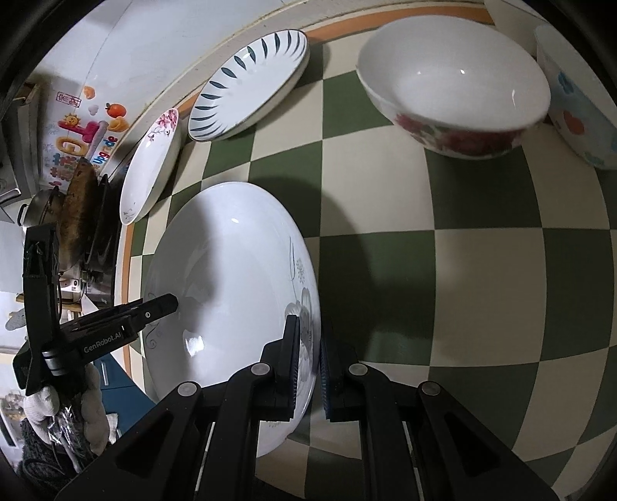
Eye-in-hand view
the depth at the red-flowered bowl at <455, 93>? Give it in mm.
115 millimetres.
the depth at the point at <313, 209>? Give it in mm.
163 millimetres.
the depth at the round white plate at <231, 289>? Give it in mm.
181 millimetres.
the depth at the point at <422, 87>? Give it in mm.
129 millimetres.
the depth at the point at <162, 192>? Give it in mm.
294 millimetres.
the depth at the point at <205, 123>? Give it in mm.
238 millimetres.
